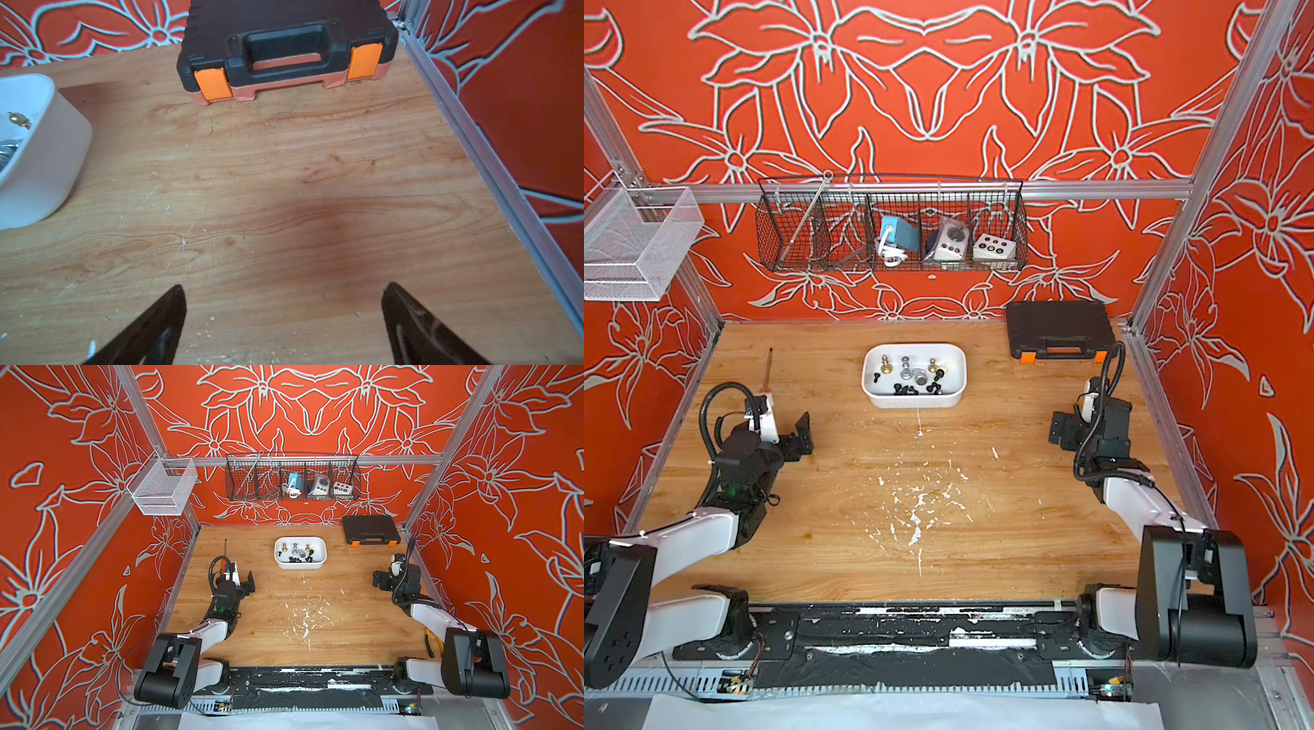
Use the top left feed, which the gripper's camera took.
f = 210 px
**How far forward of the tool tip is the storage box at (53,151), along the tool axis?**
0.140 m

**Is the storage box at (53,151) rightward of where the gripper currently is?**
no

